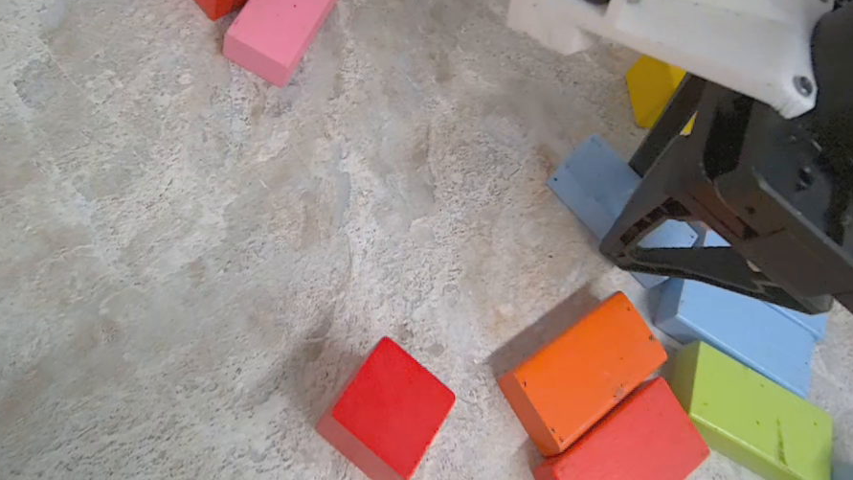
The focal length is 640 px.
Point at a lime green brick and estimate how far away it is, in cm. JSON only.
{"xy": [752, 416], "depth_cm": 23.3}
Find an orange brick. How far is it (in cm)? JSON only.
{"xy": [599, 360], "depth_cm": 22.7}
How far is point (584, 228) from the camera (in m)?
0.266
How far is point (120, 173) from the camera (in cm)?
22.9
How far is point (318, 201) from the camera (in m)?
0.243
